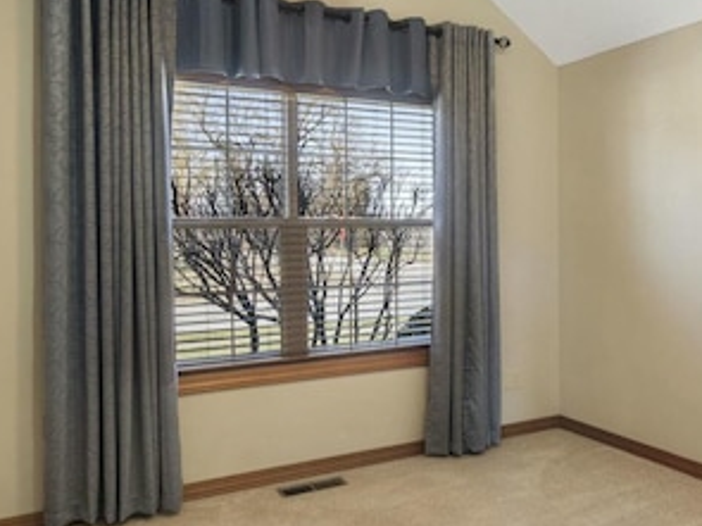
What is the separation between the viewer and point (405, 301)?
3.77 meters

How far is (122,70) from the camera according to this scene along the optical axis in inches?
116

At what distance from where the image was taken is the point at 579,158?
3836 millimetres

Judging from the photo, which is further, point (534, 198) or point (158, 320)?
point (534, 198)

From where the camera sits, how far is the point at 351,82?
3401 mm

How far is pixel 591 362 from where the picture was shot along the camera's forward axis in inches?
151

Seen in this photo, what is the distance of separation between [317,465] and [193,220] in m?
1.27

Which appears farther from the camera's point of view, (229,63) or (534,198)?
(534,198)

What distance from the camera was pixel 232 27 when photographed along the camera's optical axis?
3.22 m

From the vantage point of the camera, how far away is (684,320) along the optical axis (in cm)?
322

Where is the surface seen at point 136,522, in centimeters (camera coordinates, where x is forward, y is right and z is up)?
(306, -81, -102)

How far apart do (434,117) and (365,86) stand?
0.40m

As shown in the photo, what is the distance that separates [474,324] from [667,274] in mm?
989

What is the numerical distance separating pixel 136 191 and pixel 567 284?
2319mm

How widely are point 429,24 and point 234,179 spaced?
1253 mm

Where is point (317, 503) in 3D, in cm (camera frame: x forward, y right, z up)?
(315, -12, -101)

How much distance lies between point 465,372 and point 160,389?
1.46m

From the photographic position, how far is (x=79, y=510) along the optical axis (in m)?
3.03

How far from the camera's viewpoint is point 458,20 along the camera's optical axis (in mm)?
3697

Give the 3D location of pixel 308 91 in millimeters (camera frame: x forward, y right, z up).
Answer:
(3458, -182, 812)
